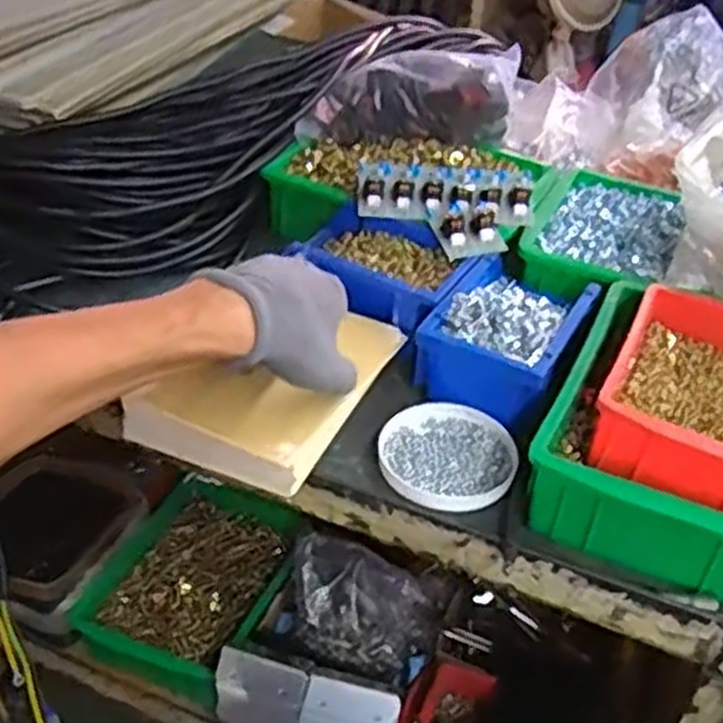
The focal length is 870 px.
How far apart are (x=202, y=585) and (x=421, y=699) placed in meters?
0.290

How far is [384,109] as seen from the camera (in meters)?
0.837

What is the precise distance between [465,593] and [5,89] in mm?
715

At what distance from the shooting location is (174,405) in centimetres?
60.5

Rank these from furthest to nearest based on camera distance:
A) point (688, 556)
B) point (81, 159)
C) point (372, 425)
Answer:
point (81, 159) > point (372, 425) > point (688, 556)

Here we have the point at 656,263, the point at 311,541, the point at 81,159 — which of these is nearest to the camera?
the point at 656,263

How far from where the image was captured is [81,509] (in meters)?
0.956

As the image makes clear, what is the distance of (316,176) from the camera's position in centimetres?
83.5

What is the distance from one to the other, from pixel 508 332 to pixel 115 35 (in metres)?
0.609

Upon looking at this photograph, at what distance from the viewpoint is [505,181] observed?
2.601ft

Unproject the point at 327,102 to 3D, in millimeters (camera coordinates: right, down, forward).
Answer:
(-33, -249, 849)

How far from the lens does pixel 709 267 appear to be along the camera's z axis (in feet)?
2.273

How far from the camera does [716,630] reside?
1.743 ft

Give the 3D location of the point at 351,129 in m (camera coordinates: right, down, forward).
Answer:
(-0.010, -0.227, 0.864)

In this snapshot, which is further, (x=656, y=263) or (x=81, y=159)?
(x=81, y=159)

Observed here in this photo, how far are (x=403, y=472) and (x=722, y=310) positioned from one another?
0.915 feet

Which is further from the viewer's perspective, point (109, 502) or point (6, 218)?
point (109, 502)

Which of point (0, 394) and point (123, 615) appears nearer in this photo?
point (0, 394)

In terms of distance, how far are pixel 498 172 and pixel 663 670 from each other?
1.538 feet

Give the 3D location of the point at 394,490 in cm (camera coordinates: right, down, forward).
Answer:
(2.3, 9.1, 60.7)

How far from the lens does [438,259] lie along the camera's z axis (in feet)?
2.452

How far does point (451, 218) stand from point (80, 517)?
52.8 cm

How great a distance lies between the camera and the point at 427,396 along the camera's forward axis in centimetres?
67.7
